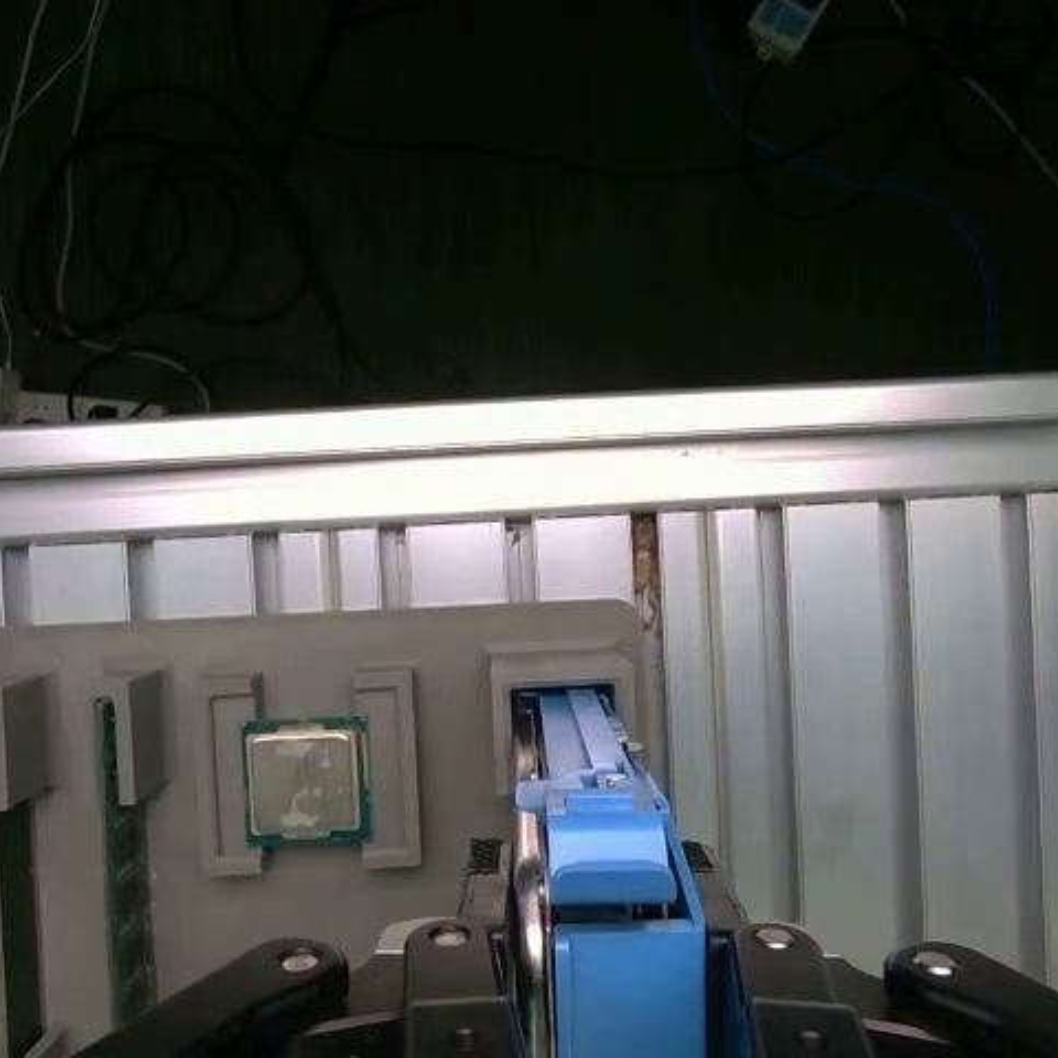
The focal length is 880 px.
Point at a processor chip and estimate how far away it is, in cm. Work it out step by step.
Location: (309, 783)
Edge pixels: (303, 721), (309, 840)
Span in the image = sqrt((309 - 303)^2 + (840 - 721)^2) = 119 px
Actual span ≈ 3.5 cm
Depth = focal length * actual span / span in the image = 880 * 3.5 / 119 = 25.9 cm
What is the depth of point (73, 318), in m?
1.102
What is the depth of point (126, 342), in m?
1.101
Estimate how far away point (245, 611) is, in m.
0.273
